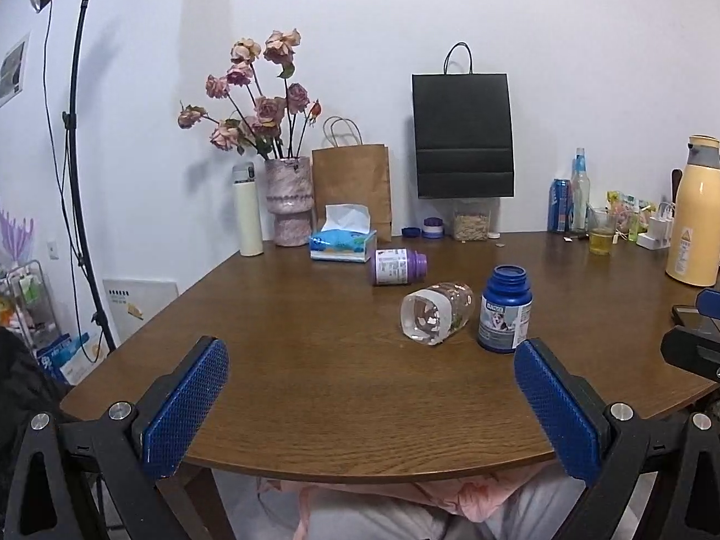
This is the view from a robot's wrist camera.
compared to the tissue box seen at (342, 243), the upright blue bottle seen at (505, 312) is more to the right in this shot.
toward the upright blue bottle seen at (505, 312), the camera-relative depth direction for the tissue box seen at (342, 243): closer
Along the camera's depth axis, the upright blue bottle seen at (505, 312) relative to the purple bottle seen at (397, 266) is closer.
